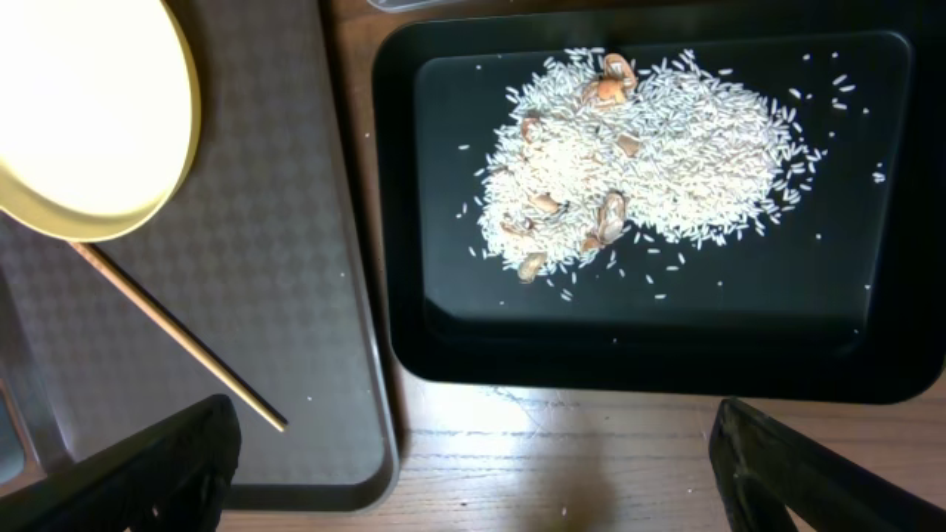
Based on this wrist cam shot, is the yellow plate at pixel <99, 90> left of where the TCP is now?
yes
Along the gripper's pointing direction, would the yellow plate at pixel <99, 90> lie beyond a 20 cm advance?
yes
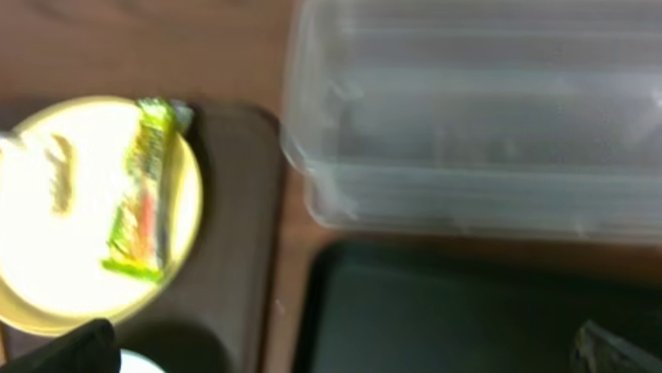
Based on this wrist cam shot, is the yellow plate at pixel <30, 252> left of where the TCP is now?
yes
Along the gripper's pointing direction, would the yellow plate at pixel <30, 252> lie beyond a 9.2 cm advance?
yes
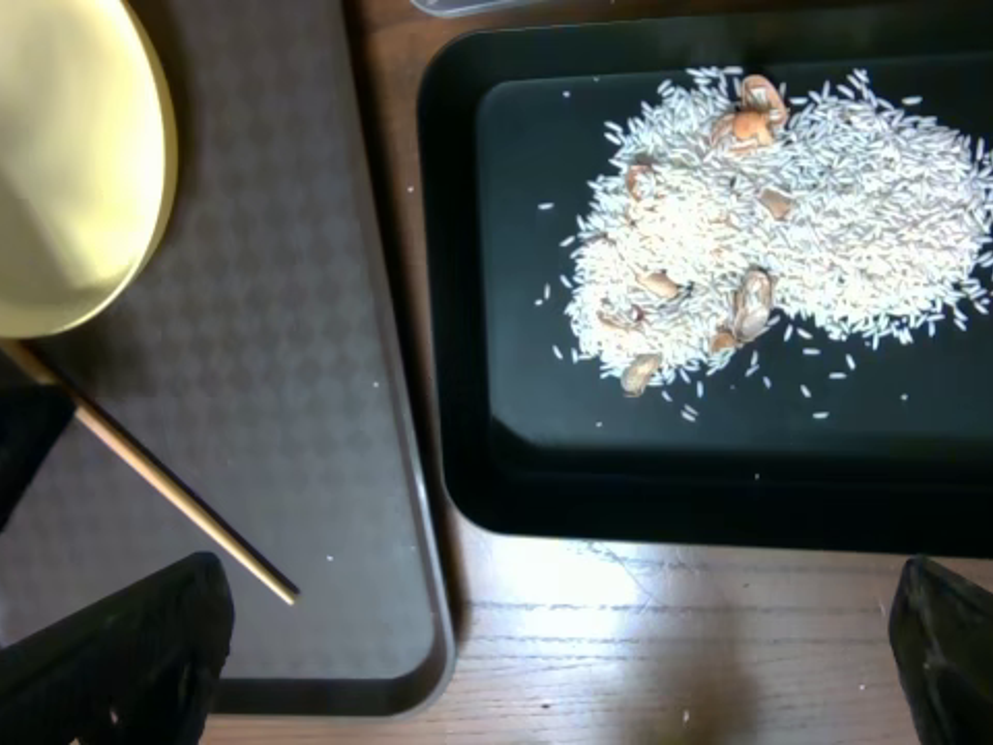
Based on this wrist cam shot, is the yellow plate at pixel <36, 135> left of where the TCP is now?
yes
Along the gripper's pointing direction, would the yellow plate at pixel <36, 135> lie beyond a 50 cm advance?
no
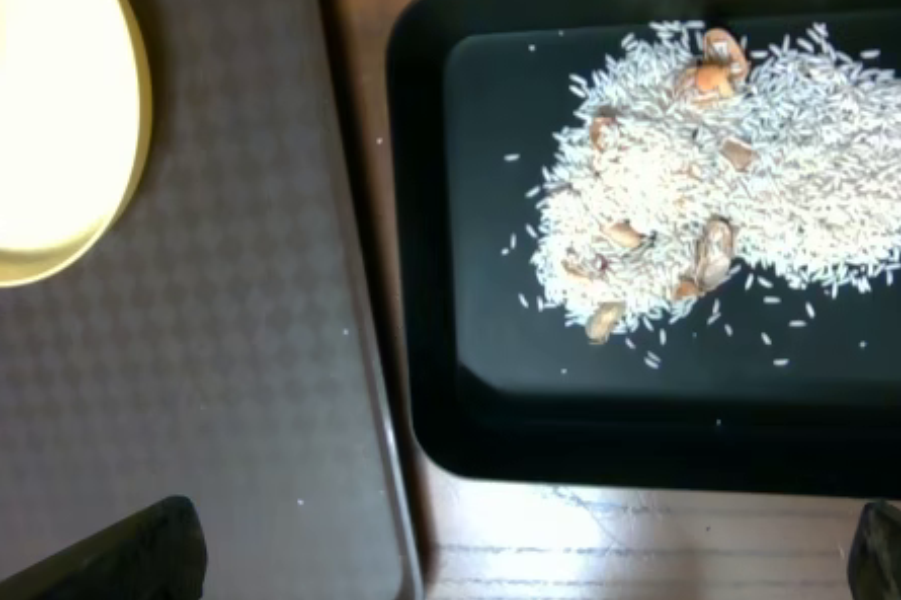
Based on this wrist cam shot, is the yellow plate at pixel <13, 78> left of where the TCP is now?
yes
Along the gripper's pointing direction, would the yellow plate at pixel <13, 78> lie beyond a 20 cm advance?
yes
